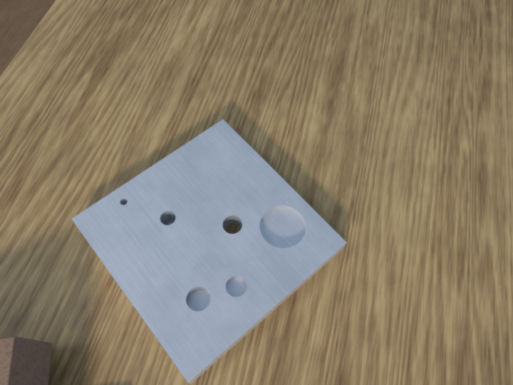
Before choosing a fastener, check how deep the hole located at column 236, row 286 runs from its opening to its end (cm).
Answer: 0.9 cm
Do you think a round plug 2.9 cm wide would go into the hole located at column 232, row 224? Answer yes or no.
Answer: no
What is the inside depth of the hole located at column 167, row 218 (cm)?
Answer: 1.9 cm
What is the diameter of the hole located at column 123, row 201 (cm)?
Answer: 0.7 cm
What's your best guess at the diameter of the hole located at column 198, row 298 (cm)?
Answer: 2.2 cm
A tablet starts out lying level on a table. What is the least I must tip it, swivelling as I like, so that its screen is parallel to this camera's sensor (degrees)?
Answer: 27°
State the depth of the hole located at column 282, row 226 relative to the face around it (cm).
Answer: 0.7 cm
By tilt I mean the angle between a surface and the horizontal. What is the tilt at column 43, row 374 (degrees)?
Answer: 80°
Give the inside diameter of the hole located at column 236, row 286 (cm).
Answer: 1.9 cm
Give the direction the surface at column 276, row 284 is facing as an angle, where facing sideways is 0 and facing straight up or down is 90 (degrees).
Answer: 90°
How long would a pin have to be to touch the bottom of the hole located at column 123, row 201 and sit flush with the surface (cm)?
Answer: 0.8 cm
